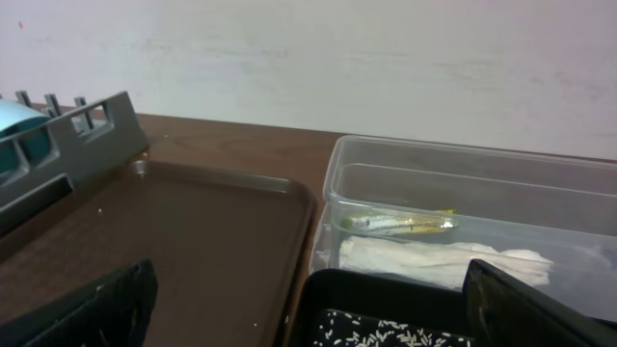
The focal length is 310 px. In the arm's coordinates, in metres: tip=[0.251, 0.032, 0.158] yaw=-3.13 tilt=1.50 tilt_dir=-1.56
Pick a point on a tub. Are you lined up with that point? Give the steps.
Tub: pixel (463, 183)
Going straight down, the gripper lands: below the picture
Offset right in the picture ~ 0.173 m
Offset up in the picture ~ 0.230 m
Picture right, in the arm's axes = (cos(yaw), sin(yaw)) = (cos(-3.13), sin(-3.13)) = (-1.000, -0.012)
Picture up, in the arm's axes = (-sin(yaw), cos(yaw)) = (0.012, -1.000)
Move = offset right * picture right + offset up * picture up = 0.173 * (-1.000, -0.012) + 0.230 * (0.012, -1.000) = (-0.170, -0.232) m
Target = tip + move = (0.251, 0.032) + (-0.170, -0.232) = (0.081, -0.200) m
Distance to move = sqrt((-0.170)**2 + (-0.232)**2) = 0.288 m
Lined up (within 0.02 m)? 0.288 >= 0.02, so no
